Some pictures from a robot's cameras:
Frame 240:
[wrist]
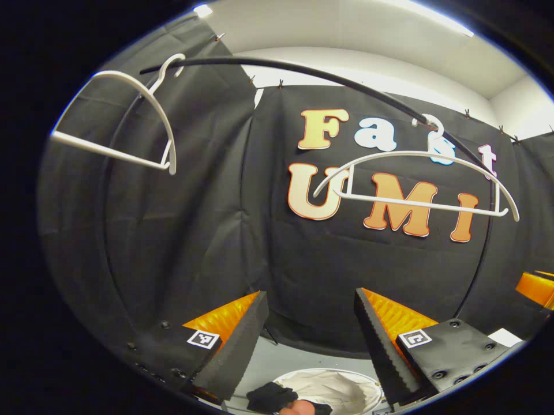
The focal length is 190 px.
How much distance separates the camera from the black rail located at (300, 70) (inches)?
7.8

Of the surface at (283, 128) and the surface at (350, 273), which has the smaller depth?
surface at (350, 273)

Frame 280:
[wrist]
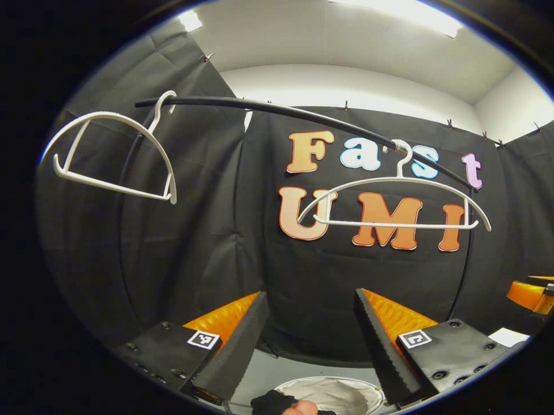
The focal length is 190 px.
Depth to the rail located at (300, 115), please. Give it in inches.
10.7

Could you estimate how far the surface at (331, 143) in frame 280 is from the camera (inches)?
40.6

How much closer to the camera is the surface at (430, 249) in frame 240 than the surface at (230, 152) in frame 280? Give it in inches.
16.5

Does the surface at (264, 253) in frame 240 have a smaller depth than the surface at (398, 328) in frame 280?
no

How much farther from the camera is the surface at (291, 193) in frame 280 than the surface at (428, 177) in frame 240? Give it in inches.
14.2

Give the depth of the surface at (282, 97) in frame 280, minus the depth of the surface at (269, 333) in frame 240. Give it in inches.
21.2

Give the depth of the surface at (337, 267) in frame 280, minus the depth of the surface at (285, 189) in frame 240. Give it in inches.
-5.5

